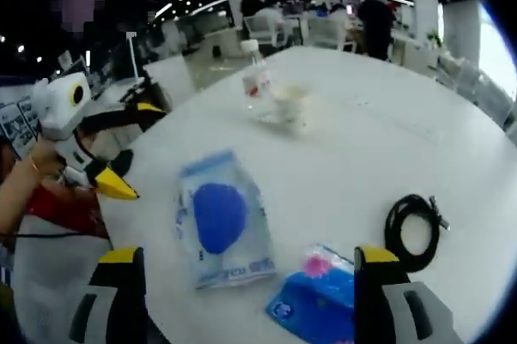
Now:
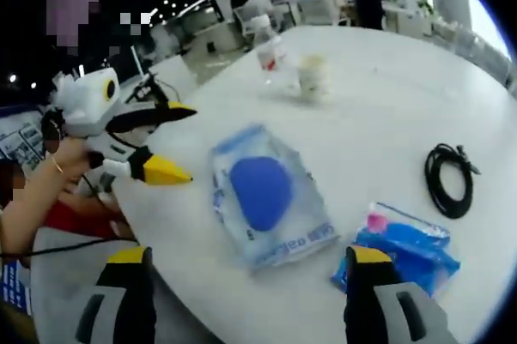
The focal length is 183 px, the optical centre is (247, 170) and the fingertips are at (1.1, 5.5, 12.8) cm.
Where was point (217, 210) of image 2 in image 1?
[178, 227]
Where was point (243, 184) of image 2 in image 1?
[202, 208]
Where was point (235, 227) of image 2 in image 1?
[190, 246]
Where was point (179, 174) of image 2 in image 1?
[127, 191]
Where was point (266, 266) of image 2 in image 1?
[206, 286]
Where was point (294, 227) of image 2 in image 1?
[239, 256]
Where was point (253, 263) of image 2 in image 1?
[197, 281]
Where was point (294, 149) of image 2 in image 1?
[255, 182]
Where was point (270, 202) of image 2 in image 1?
[222, 229]
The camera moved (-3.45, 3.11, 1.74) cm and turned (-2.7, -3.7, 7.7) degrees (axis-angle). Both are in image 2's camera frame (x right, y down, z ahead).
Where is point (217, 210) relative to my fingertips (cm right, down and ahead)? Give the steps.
Match in image 1: (178, 227)
Lens distortion: too large to triangulate
Depth by eye ~ 23.8 cm
Right of the camera ~ -4.0 cm
Down from the camera ~ 5.4 cm
From the fingertips = (right, down, depth) - fingertips = (-4.0, 5.4, 23.8) - (1.1, 5.5, 12.8) = (-5.1, -0.1, 11.0) cm
Between the fingers? no
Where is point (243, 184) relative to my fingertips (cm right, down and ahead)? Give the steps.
Match in image 1: (202, 208)
Lens distortion: small
Corrected for the turn = (202, 208) rotated by (2.7, 3.7, -7.7) degrees = (219, 203)
Shift in x = 219 - 243 = -24 px
Pixels from centre = 219 - 247 = -28 px
Depth = (focal length * move right - pixels from centre * move ahead) / shift = (183 * (-3.45) - (-28) * 1.74) / (-24) = (-631.35 - (-48.72)) / (-24) = -582.63 / (-24) = 24.3 cm
Right of the camera = (x - centre x) * depth / focal length = (243 - 247) * 24.3 / 183 = -0.5 cm
Down from the camera = (y - centre y) * depth / focal length = (184 - 170) * 24.3 / 183 = 1.9 cm
From the fingertips = (right, down, depth) - fingertips = (-0.5, 1.9, 24.3) - (1.1, 5.5, 12.8) = (-1.6, -3.6, 11.5) cm
Between the fingers? no
